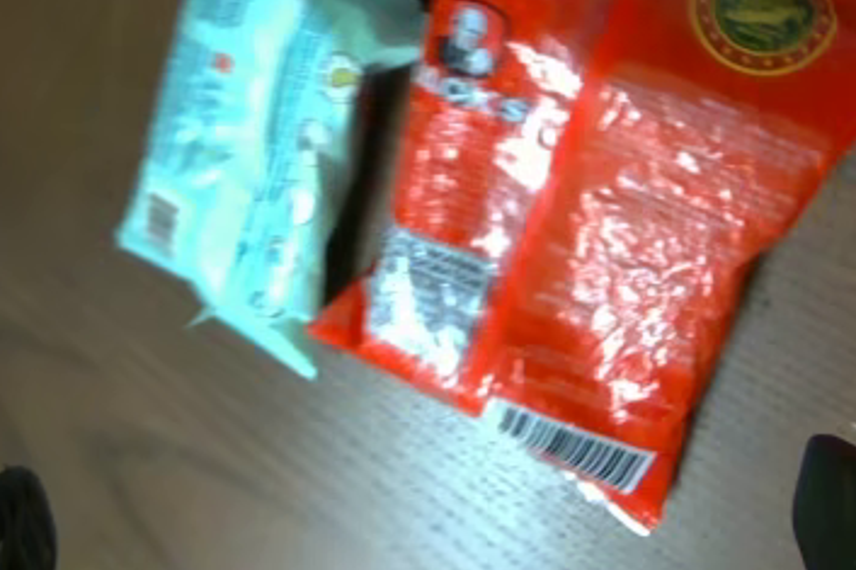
Does the direction the gripper faces take it within 30 millimetres of the packet at (299, 20)? no
Report the distance the packet at (299, 20) lies ahead of the fingertips along the gripper's heading. I need it in mm. Number only. 134
